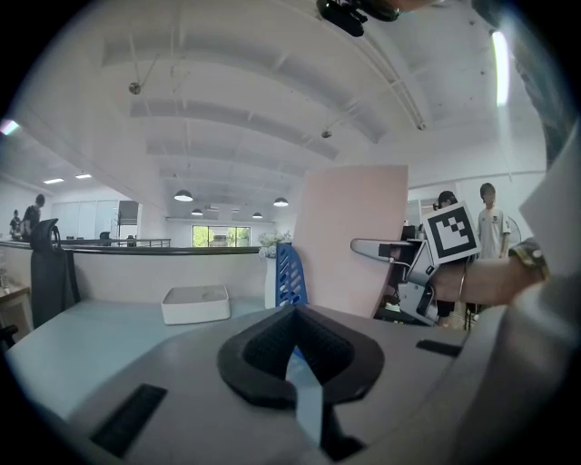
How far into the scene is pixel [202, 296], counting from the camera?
About 46cm.
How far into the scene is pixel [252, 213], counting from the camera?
About 622cm.
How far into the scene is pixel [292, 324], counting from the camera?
About 10cm.
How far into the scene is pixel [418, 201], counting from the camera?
About 323cm.
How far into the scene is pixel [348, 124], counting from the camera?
About 224cm.
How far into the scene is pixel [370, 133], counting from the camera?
About 252cm.
